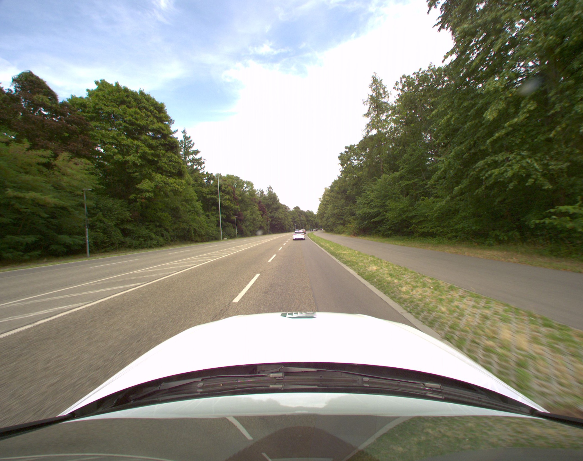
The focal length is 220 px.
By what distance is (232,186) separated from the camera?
5727cm

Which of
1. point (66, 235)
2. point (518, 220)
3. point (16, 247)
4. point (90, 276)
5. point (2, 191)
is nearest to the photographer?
point (90, 276)

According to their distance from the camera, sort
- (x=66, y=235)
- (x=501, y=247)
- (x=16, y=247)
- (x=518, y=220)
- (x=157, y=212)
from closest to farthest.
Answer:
1. (x=501, y=247)
2. (x=518, y=220)
3. (x=16, y=247)
4. (x=66, y=235)
5. (x=157, y=212)

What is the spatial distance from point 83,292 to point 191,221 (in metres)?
31.5

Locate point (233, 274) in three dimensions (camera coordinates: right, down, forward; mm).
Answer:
(-2144, 1569, 7573)

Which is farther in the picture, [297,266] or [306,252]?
[306,252]

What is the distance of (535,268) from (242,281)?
29.3ft

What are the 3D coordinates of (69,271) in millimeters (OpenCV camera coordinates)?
(-9720, 1804, 9396)

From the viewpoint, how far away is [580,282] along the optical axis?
5081 mm

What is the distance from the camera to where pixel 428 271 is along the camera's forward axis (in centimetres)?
712

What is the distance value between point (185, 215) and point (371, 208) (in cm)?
2763

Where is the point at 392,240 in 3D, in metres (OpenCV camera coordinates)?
(8.95, 0.99, 20.16)

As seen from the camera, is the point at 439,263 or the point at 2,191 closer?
the point at 439,263

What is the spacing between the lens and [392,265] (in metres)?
8.27

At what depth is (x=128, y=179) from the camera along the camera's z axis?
25.9m

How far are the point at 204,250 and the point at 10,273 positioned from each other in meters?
9.88

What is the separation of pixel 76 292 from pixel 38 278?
4.16m

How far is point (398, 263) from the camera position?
28.7 feet

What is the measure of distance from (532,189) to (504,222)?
211 centimetres

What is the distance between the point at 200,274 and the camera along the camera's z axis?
25.7 ft

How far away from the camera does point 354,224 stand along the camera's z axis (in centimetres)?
3039

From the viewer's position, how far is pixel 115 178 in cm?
2222
